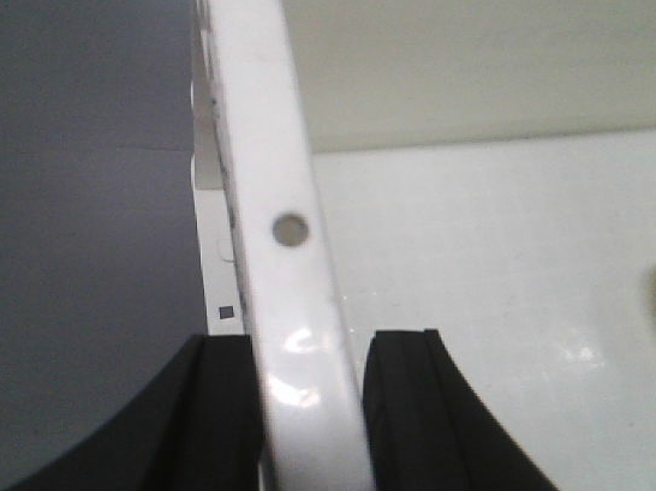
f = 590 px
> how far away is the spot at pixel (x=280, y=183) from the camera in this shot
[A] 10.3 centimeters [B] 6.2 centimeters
A
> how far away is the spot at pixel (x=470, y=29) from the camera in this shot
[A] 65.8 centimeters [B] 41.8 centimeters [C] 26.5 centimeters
C
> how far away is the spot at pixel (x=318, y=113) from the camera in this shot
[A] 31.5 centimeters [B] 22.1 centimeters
A
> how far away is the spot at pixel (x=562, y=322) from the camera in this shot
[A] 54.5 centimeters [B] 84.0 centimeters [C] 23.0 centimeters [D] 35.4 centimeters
D
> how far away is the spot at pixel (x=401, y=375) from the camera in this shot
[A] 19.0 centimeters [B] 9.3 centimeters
B
